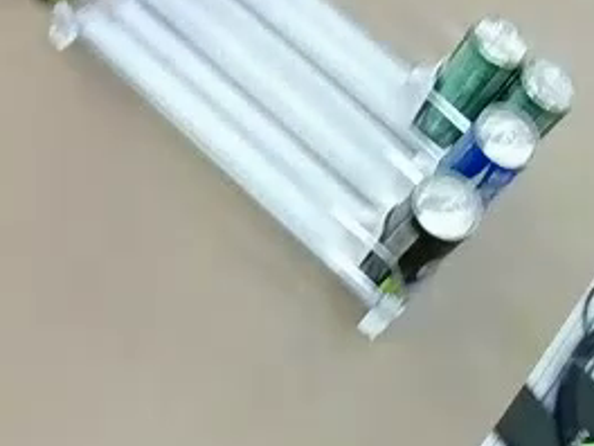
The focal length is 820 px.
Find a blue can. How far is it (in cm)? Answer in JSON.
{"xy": [491, 154], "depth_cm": 56.9}
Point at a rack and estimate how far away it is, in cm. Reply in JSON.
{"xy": [291, 97], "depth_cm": 71.0}
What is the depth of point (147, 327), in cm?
59.5
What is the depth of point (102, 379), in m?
0.571
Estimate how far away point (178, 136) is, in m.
0.670
